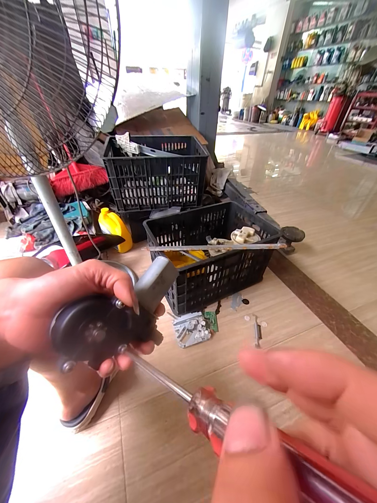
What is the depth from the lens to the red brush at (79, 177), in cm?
112.7
